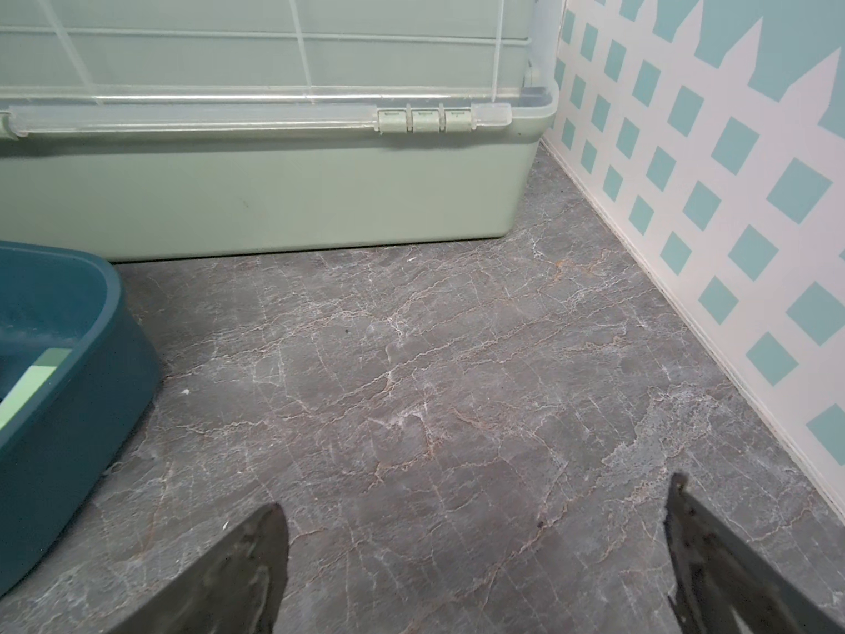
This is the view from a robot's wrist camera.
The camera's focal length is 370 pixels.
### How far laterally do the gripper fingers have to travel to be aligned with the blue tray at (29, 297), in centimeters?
Left: 26.0 cm

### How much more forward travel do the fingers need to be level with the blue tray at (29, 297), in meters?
0.137 m

